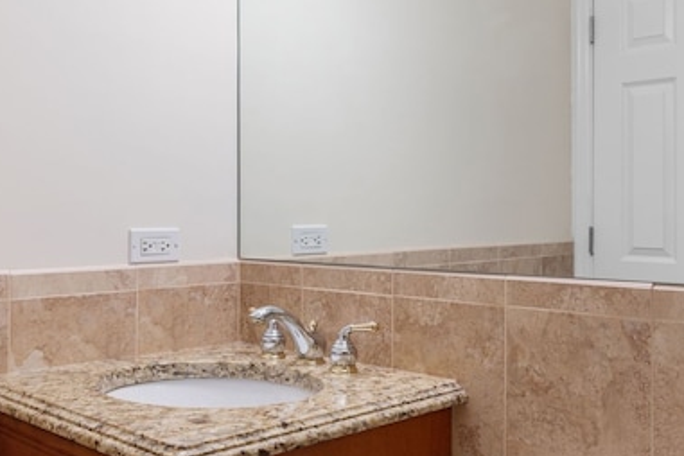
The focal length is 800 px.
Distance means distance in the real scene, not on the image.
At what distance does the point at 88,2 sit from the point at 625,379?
1372mm

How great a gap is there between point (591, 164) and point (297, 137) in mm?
843

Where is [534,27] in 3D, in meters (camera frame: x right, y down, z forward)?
(0.43, -0.45, 1.73)

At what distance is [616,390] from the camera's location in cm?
134

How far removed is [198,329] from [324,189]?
0.47 meters

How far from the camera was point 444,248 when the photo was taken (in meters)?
1.79

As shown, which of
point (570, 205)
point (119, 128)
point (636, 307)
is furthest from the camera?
point (119, 128)

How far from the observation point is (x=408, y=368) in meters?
1.69

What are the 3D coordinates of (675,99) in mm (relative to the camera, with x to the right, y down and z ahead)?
(618, -237, 1424)

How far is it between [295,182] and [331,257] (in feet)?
0.78

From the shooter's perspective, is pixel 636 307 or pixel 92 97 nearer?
pixel 636 307

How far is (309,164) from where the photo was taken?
6.92 feet

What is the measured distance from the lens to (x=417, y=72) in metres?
2.02

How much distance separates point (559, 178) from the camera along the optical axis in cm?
161

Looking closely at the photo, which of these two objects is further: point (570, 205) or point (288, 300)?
point (288, 300)

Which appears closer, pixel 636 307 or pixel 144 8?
pixel 636 307

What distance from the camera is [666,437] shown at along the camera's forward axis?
4.19ft

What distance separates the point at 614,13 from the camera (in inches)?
59.8

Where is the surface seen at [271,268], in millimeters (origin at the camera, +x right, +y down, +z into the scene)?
(-173, 99, 2010)

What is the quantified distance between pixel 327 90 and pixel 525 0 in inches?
23.2

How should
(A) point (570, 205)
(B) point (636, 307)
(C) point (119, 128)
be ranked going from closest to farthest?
(B) point (636, 307), (A) point (570, 205), (C) point (119, 128)

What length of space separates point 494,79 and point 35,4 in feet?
3.39

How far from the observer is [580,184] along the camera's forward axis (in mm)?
1557
